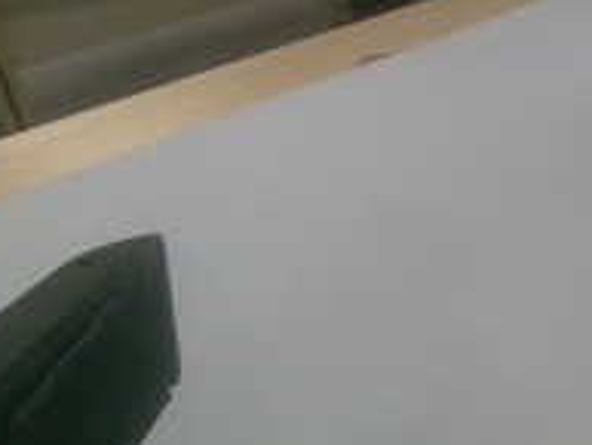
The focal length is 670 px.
Looking at point x=105, y=329 and point x=145, y=182, what sits nearer the lens is point x=105, y=329.
Out of point x=369, y=409 and point x=47, y=194, closest to the camera is point x=369, y=409.
In camera coordinates, point x=532, y=191 has a depth of 36 cm.
Looking at point x=363, y=406 and point x=332, y=130, the camera sits closer to point x=363, y=406.
